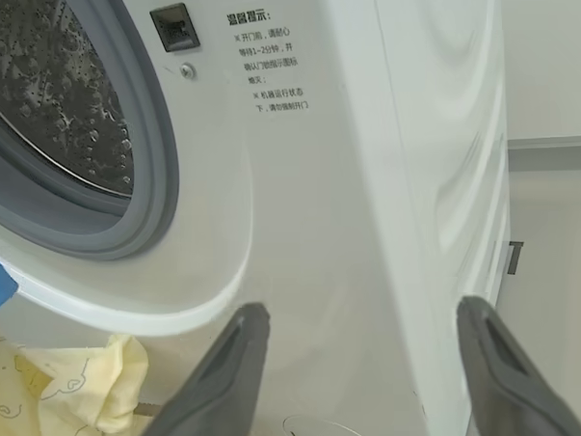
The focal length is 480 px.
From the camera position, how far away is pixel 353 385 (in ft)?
1.161

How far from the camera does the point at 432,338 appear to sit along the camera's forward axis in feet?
1.118

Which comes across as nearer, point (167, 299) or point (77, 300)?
point (167, 299)

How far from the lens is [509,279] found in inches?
25.04

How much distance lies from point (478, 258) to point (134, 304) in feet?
1.117

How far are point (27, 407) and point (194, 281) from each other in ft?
0.589

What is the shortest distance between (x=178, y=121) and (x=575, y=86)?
2.042ft

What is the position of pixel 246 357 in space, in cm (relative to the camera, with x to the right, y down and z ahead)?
(-0.8, 2.5, 8.7)

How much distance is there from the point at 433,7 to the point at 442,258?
0.580ft

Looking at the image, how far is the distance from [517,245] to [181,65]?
1.930ft

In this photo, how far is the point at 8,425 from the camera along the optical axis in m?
0.406

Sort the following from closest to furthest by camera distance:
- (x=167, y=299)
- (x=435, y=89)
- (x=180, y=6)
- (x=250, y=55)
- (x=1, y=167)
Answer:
(x=250, y=55) → (x=180, y=6) → (x=435, y=89) → (x=167, y=299) → (x=1, y=167)

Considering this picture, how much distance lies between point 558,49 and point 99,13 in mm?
623

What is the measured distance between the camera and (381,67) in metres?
0.239

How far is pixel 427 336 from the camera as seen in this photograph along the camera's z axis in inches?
12.92

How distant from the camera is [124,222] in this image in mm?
390

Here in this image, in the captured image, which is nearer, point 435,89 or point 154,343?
point 435,89

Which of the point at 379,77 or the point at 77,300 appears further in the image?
the point at 77,300

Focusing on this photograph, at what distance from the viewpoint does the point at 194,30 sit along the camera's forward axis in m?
0.253

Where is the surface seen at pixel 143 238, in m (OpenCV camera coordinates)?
(-0.113, 0.016, 0.392)

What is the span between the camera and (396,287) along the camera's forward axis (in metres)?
0.276

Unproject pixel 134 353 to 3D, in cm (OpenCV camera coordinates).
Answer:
(-13.9, 12.3, 44.7)

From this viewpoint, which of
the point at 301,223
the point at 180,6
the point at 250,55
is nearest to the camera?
the point at 250,55
